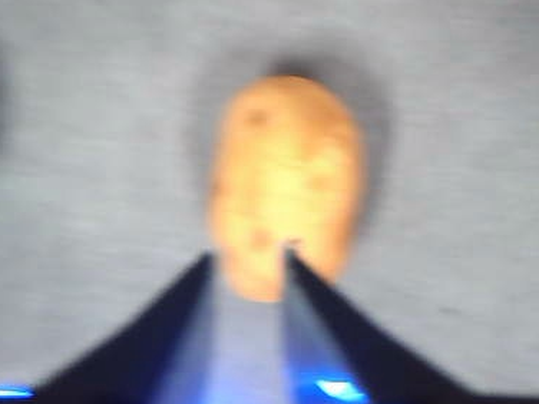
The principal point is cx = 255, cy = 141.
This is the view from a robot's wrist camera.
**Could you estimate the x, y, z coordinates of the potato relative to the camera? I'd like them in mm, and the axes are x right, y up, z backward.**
(14, -6, -253)

